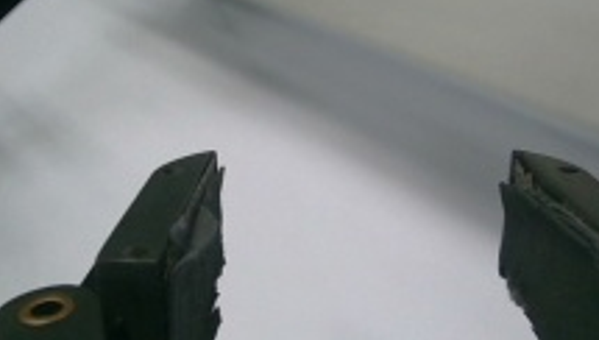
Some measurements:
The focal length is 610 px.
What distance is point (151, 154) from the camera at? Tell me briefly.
Close to 13.6 inches.
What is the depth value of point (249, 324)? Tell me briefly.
Looks like 10.2 inches.
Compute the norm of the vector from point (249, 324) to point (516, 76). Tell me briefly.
About 6.0 inches, straight-line.
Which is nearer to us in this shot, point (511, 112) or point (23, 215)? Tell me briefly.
Point (511, 112) is nearer.
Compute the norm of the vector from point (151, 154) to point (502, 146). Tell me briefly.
Straight line: 7.6 inches.
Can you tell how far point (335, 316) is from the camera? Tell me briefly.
Maybe 9.6 inches.
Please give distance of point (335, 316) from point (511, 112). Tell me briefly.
Just about 4.4 inches.
